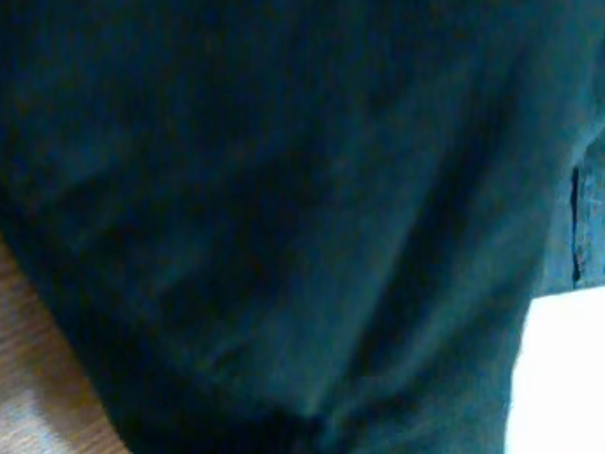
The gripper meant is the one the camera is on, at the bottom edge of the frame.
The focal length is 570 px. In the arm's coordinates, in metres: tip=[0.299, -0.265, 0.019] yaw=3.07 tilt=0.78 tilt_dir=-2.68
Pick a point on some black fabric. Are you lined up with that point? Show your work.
Black fabric: pixel (278, 117)
Where the gripper would land if lowered vertically: (189, 402)
Offset right in the image ≈ 0.021 m
Offset up in the image ≈ 0.059 m
Image right, in the arm's axes = (cos(yaw), sin(yaw)) = (cos(3.07), sin(3.07)) = (-0.997, 0.072)
Image up, in the arm's axes = (-sin(yaw), cos(yaw)) = (-0.072, -0.997)
Move = offset right · image right + offset up · image up = 0.021 · (-0.997, 0.072) + 0.059 · (-0.072, -0.997) = (-0.025, -0.057) m
Target = tip + move = (0.299, -0.265) + (-0.025, -0.057) = (0.274, -0.322) m
Length of the move = √((-0.025)² + (-0.057)²) = 0.062 m
Lined up (within 0.02 m)? 0.062 ≥ 0.02, so no
